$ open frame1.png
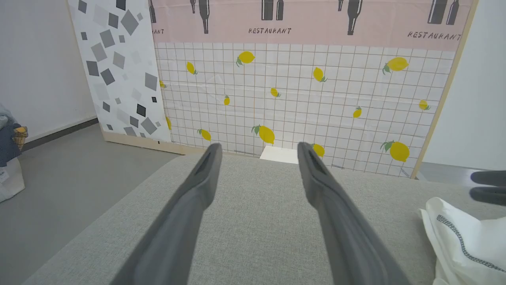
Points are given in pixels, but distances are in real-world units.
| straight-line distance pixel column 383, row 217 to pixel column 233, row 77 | 31 inches |
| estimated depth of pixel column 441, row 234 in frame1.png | 9 inches |
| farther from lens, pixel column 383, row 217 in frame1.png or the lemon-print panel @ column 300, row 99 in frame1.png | the lemon-print panel @ column 300, row 99 in frame1.png |
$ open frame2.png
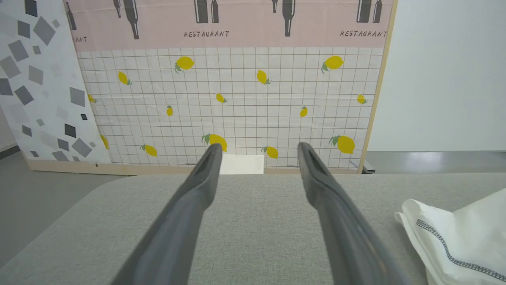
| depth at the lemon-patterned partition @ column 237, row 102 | 34 inches |
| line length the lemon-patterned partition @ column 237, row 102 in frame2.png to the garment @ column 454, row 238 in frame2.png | 30 inches |
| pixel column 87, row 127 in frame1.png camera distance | 63 inches |
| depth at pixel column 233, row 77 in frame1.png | 36 inches |
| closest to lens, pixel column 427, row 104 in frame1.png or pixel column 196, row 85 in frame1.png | pixel column 427, row 104 in frame1.png |
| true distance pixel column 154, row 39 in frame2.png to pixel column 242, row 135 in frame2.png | 21 inches |
